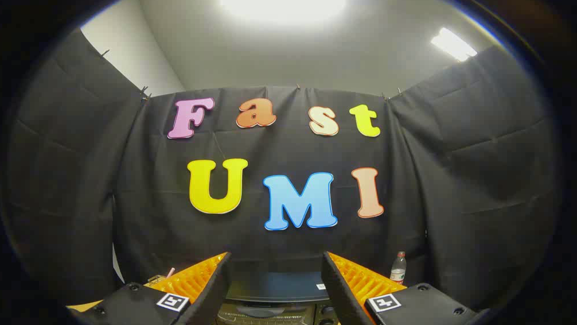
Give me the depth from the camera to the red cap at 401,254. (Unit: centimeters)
Depth: 53.8 centimeters.
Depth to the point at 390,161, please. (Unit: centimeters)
It's about 107.9 centimeters away.
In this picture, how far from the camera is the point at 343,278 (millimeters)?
About 89 millimeters from the camera.
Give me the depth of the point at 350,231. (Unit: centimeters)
84.5 centimeters, roughly.
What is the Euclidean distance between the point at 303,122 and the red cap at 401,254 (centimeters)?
Around 95.4 centimeters.
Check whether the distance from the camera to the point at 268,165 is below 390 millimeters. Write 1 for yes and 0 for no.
0
